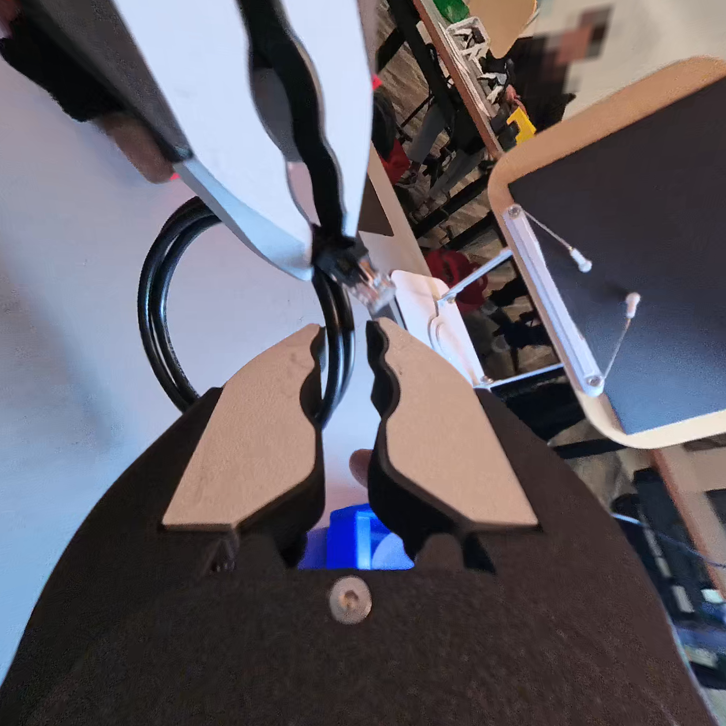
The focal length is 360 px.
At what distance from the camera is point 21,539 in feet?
0.515

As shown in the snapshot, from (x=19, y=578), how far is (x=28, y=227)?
0.185m

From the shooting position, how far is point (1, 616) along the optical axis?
0.480ft

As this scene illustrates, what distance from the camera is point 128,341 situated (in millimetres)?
215

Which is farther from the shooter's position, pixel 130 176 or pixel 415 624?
pixel 130 176

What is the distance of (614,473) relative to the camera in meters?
3.649

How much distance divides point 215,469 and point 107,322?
193 millimetres

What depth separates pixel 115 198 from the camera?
240 millimetres

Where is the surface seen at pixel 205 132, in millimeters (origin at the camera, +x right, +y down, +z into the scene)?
(-39, -57, 84)

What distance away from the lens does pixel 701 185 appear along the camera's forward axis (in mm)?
341

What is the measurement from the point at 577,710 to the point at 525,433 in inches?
1.88

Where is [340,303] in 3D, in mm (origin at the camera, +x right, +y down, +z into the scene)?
(-8, -22, 131)

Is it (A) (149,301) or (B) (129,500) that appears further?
(A) (149,301)

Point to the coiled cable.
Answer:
(156, 307)

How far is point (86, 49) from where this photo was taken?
0.217ft

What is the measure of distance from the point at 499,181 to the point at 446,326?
0.636 ft

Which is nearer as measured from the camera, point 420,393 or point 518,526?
point 518,526

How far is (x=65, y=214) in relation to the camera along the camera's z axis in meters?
0.214
